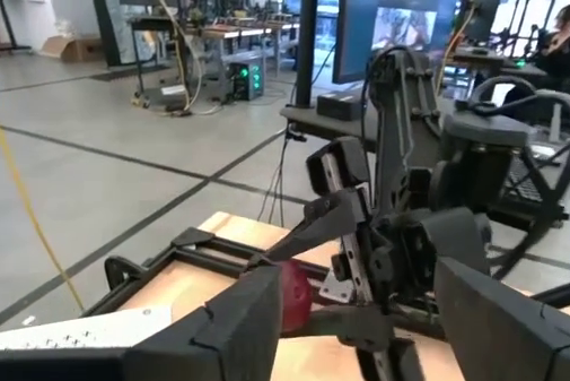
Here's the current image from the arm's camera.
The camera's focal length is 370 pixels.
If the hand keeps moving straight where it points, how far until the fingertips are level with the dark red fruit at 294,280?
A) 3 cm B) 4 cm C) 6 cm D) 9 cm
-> D
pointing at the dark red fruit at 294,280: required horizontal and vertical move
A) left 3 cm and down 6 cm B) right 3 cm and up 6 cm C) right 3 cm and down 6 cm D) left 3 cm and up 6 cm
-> A
